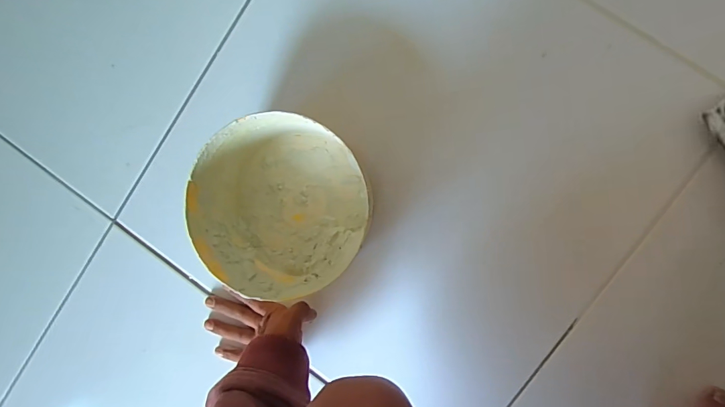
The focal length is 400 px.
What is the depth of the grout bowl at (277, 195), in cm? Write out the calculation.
Edge pixels: (280, 111), (281, 303)
Real span ≈ 19.8 cm
Span in pixels = √((281 − 280)² + (303 − 111)²) = 192 px
Distance = focal length × real span / span in pixels = 400 × 19.8 / 192 = 41.2 cm
